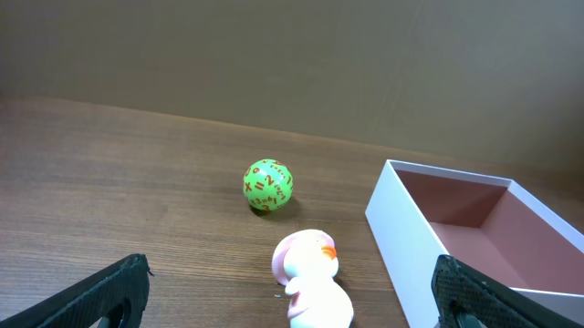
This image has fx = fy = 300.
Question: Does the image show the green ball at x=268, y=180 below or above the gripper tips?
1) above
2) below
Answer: 1

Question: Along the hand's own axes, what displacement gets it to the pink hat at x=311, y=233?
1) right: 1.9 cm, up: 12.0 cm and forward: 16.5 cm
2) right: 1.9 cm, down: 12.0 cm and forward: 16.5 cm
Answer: 2

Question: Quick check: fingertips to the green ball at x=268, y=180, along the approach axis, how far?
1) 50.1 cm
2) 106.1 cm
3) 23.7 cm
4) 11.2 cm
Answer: 3

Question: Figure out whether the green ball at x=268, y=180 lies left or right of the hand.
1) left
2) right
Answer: 1

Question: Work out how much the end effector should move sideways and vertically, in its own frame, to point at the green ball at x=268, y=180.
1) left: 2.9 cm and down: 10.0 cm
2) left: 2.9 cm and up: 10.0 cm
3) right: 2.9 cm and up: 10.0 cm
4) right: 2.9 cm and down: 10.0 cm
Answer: 1

